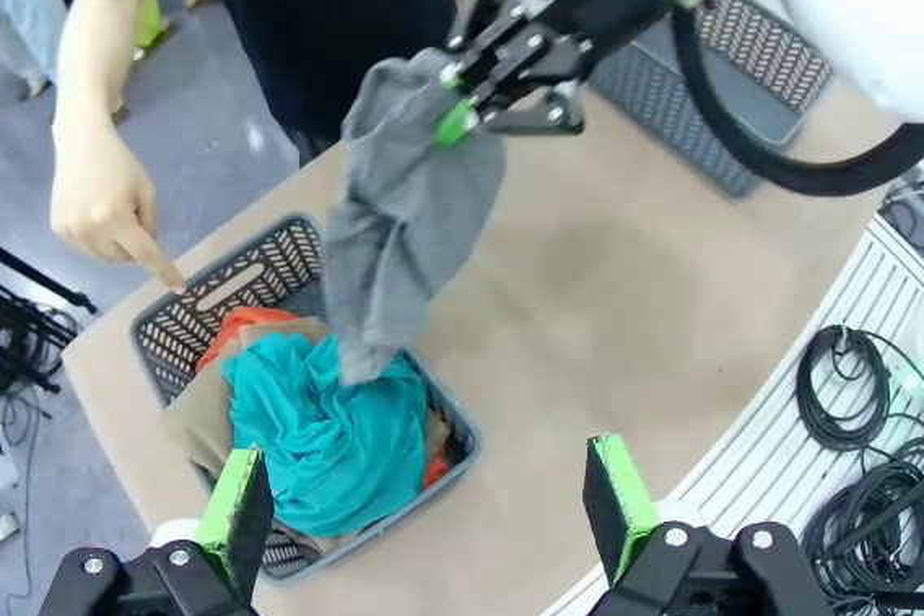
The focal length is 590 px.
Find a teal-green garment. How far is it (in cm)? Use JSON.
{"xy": [344, 447], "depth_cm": 45.8}
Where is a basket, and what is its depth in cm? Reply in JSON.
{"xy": [275, 270], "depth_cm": 62.8}
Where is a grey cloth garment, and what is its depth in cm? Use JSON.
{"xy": [412, 212], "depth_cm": 34.0}
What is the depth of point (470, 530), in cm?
54.5
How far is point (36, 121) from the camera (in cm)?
215.7
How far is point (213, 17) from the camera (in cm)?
227.0
